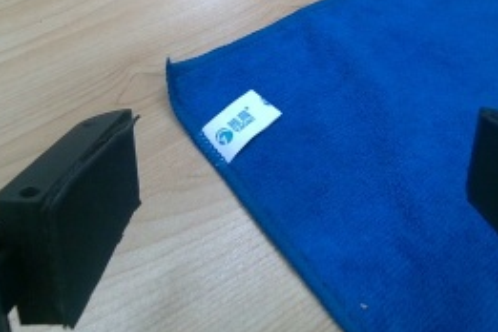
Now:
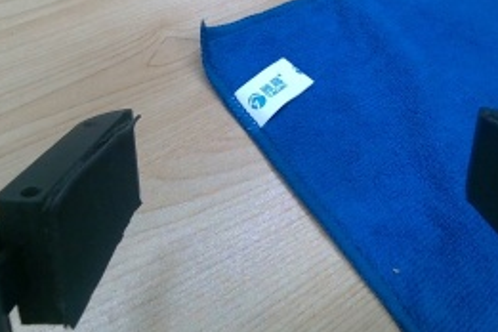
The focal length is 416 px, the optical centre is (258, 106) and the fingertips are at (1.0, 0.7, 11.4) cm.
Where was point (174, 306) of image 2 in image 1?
out of view
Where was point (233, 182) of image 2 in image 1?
[201, 220]
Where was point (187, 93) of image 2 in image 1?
[155, 130]
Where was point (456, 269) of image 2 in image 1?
[425, 302]
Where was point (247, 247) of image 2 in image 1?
[214, 287]
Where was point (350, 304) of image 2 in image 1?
out of view
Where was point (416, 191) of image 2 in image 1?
[386, 222]
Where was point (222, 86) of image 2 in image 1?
[189, 122]
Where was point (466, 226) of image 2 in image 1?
[434, 256]
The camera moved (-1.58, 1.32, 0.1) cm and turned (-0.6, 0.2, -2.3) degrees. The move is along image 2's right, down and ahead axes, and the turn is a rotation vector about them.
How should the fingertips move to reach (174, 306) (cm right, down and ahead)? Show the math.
Same point in image 1: out of view, so can't triangulate
Depth by eye ≈ 14.0 cm
Right of the camera = (x - centre x) * depth / focal length = (174 - 258) * 14.0 / 416 = -2.8 cm
Down from the camera = (y - centre y) * depth / focal length = (306 - 106) * 14.0 / 416 = 6.7 cm
From the fingertips = (right, down, depth) - fingertips = (-2.8, 6.7, 14.0) - (1.0, 0.7, 11.4) = (-3.8, 6.0, 2.6) cm
Between the fingers? no
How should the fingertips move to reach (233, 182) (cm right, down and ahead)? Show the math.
Same point in image 1: (201, 220)
Lens distortion: small
With the camera's turn undone = (201, 220) rotated by (0.6, -0.2, 2.3) degrees = (195, 213)
Disparity in x = 195 - 233 = -38 px
Pixels from centre = 195 - 258 = -63 px
Depth = (focal length * move right - pixels from centre * move ahead) / disparity = (416 * (-1.58) - (-63) * 0.1) / (-38) = (-657.28 - (-6.3)) / (-38) = -650.98 / (-38) = 17.1 cm
Right of the camera = (x - centre x) * depth / focal length = (233 - 258) * 17.1 / 416 = -1.0 cm
Down from the camera = (y - centre y) * depth / focal length = (182 - 106) * 17.1 / 416 = 3.1 cm
From the fingertips = (right, down, depth) - fingertips = (-1.0, 3.1, 17.1) - (1.0, 0.7, 11.4) = (-2.0, 2.4, 5.7) cm
Between the fingers? no
